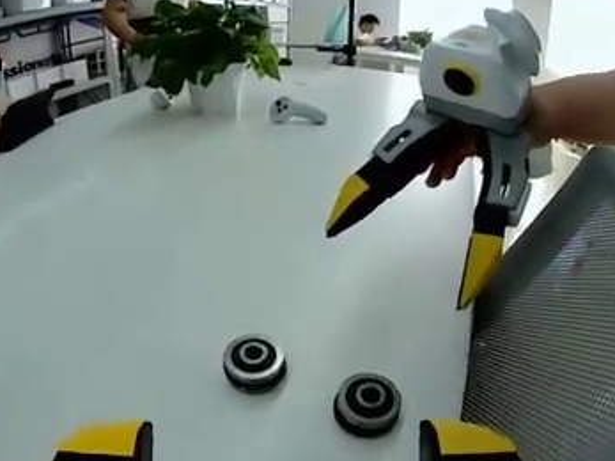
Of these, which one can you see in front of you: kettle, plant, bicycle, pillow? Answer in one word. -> Plant
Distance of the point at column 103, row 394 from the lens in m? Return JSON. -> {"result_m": 0.223}
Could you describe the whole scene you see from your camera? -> A large white table holds two round metal pieces in the foreground, with a potted plant and a white handheld device farther back. On the right, a hand holds a white and grey gripper with yellow-tipped fingers, next to a mesh surface. People and shelves are visible in the background.
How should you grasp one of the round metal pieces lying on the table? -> Grip it gently by its outer rim.
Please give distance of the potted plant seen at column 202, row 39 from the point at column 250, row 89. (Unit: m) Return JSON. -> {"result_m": 0.417}
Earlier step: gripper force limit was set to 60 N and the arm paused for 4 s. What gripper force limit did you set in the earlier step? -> The gripper force limit was set to 60 N.
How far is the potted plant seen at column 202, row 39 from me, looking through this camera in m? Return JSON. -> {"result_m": 0.727}
